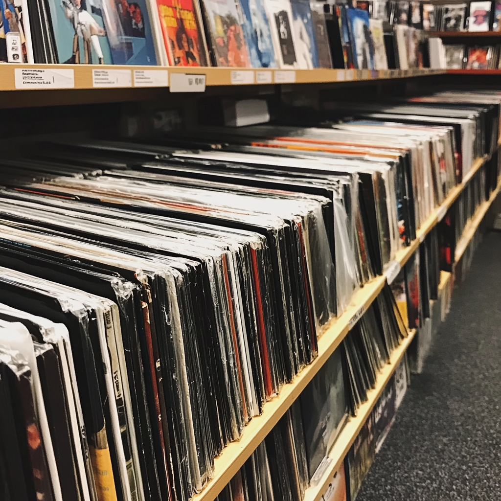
[INFO] longest extent of the blue album cover seen at (361, 39): 0.31 meters
[INFO] camera depth of the blue album cover seen at (361, 39): 3.98 meters
